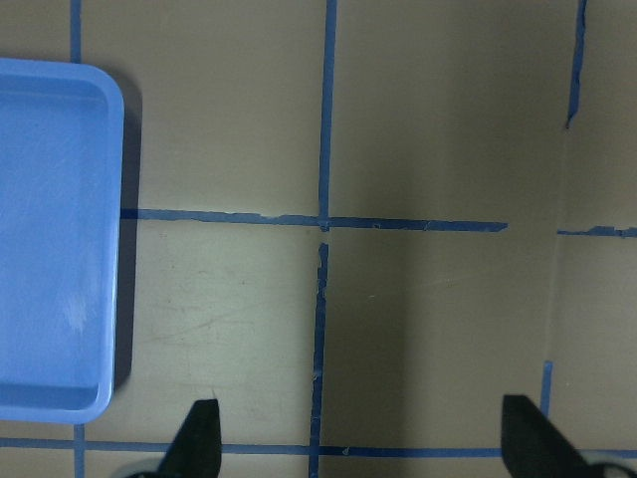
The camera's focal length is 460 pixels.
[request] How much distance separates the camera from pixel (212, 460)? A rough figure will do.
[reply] 5 inches
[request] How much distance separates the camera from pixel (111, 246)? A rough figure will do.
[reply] 17 inches
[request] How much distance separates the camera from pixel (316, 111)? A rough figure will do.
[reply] 18 inches
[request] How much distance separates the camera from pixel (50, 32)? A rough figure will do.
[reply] 17 inches
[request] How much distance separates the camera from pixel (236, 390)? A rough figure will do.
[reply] 19 inches
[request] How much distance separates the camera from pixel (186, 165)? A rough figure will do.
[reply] 18 inches
